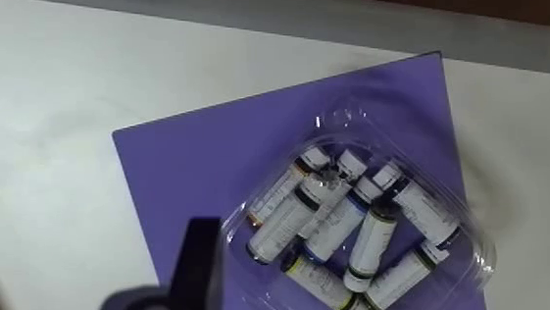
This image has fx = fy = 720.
please estimate depth for pixel (114, 40)
Answer:
~54.0 cm
Estimate how far pixel (214, 283) lies from the counter located at (35, 135) in the physical scene.
Answer:
~45.8 cm
Determine the distance from pixel (461, 79) to pixel (184, 98).
Answer:
~21.4 cm
Checking: how far is the counter located at (35, 135) from my camera right now?
Answer:
~55.7 cm
Can you tell me whether pixel (214, 283) or pixel (425, 150) is closer to the camera?
Answer:
pixel (214, 283)
What depth would a depth sensor at the camera report for pixel (19, 87)?
Answer:
~54.7 cm
the depth at pixel (272, 90)?
Answer:
~55.3 cm
What's the depth of pixel (184, 98) in this frame?
Answer:
~55.3 cm
